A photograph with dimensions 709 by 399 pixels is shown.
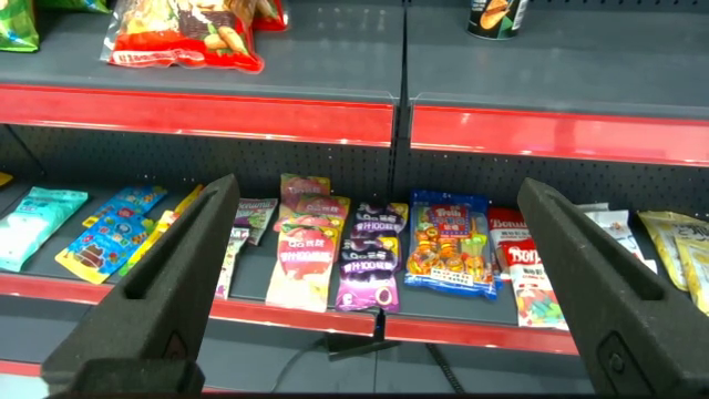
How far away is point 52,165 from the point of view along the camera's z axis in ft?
2.760

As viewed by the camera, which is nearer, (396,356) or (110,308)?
(110,308)

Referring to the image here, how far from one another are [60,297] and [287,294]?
0.457 m

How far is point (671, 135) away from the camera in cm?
32.9

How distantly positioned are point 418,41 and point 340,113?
181mm

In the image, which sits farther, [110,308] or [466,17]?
[466,17]

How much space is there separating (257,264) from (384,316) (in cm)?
25.5

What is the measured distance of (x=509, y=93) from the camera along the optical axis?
34.9 cm

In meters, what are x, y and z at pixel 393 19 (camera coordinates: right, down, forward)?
(0.051, -0.260, 0.505)

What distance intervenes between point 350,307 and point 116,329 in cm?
56.9

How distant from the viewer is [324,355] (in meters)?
0.913

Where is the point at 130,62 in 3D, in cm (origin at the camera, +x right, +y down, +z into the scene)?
(-24.6, -15.8, 39.7)

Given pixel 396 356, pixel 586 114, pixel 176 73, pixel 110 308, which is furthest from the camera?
pixel 396 356

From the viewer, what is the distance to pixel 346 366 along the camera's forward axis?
35.43 inches

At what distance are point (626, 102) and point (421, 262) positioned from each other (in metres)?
0.399

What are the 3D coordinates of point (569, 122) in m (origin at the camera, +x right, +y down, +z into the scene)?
(0.191, -0.077, 0.330)

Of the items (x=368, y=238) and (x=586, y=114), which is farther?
(x=368, y=238)

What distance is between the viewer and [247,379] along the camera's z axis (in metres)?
0.883

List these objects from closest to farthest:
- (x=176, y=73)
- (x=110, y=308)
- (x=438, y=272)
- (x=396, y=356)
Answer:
(x=110, y=308) → (x=176, y=73) → (x=438, y=272) → (x=396, y=356)

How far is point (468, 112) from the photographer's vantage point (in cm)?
33.4

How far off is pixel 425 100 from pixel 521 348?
0.498m

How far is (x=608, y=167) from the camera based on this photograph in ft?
2.403

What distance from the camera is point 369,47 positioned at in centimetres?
43.5
